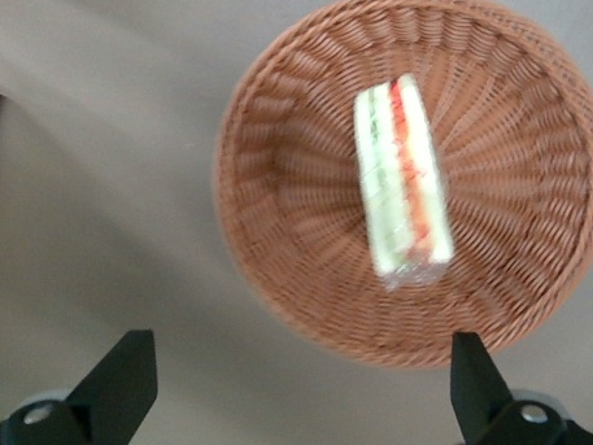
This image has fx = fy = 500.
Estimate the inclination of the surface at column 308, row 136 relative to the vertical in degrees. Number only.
87
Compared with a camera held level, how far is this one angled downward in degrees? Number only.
69
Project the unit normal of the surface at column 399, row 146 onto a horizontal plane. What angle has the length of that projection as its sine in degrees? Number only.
42
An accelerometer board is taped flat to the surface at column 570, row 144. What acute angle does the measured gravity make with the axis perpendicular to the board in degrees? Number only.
62
